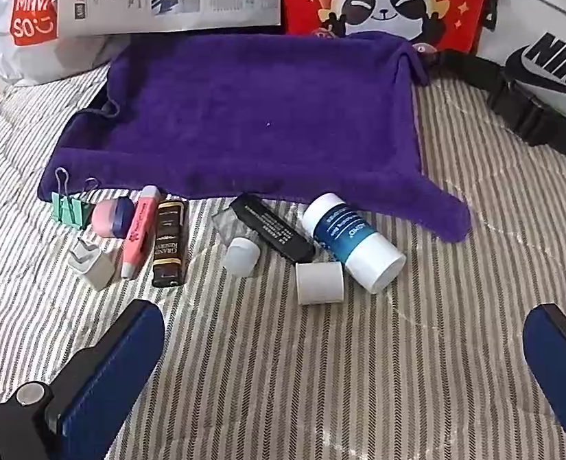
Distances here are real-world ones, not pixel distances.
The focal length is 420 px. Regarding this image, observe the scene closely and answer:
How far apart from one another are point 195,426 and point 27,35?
1.561 ft

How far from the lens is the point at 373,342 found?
0.273 meters

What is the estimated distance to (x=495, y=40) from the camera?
0.394 metres

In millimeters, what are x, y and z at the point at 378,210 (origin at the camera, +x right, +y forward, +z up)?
(75, 327, 15)

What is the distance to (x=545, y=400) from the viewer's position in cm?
22.8

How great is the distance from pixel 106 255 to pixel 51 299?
0.206ft

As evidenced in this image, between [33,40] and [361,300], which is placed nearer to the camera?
[361,300]

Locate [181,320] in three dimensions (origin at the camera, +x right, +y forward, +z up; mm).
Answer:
(-74, 295, -66)

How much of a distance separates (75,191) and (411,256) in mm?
311

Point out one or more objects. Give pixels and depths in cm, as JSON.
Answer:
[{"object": "bottle", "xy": [353, 242], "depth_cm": 28.1}]

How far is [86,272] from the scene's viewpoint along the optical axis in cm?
29.5

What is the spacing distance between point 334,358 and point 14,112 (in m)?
0.508

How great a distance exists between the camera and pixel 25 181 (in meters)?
0.397

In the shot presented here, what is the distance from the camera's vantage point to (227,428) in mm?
247

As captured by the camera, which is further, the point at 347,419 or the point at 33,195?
the point at 33,195

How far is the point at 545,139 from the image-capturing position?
14.03 inches

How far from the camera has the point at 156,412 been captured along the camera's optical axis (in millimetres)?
256

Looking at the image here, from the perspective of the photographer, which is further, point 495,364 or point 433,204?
point 433,204
